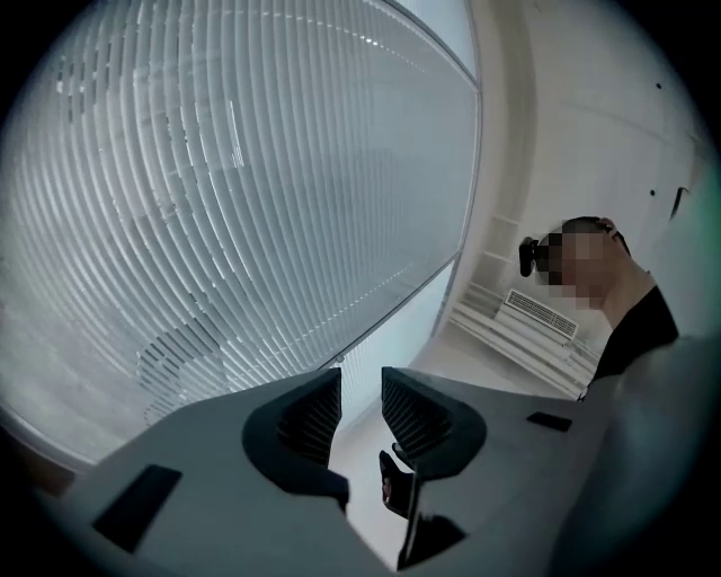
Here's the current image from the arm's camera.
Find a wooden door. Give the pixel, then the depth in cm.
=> This image doesn't seem to have a wooden door in it.
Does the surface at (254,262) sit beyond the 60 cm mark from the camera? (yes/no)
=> no
